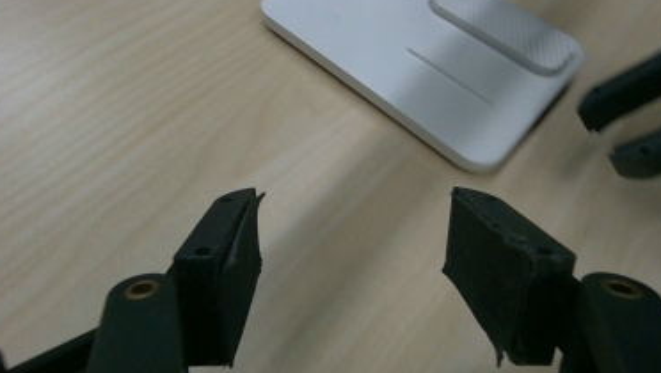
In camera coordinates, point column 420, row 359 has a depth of 15 cm.
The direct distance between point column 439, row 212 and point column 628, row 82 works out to 10 cm.
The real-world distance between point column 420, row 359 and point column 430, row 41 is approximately 17 cm.
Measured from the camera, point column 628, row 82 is 17 cm away.
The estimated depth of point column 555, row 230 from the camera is 19 cm.
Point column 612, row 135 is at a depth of 22 cm.
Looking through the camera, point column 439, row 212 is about 18 cm away.
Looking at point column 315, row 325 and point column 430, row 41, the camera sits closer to point column 315, row 325.
